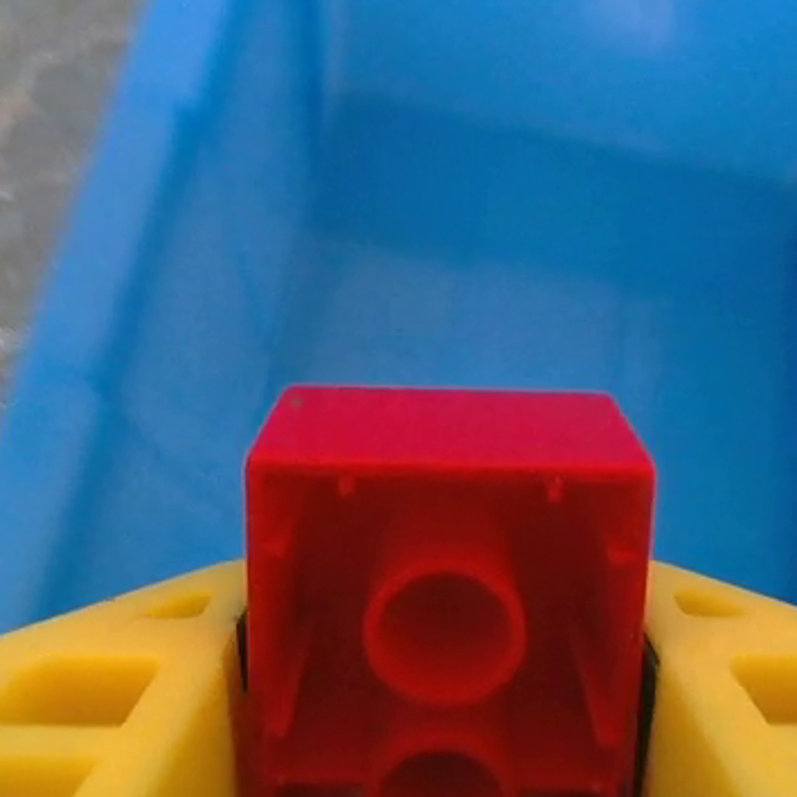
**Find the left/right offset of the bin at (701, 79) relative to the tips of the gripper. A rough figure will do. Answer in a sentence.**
Laterally, the bin lies away from the gripper tips by 60mm right.

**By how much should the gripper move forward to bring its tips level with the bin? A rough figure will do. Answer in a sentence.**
Along the gripper's pointing direction, the bin lies ahead of the fingertips by 135mm.

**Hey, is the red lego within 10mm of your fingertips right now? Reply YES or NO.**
NO

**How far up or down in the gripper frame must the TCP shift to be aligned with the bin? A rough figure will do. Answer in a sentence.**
Aligning the fingers with the bin, as seen in the wrist camera, takes a vertical move of 24mm up.

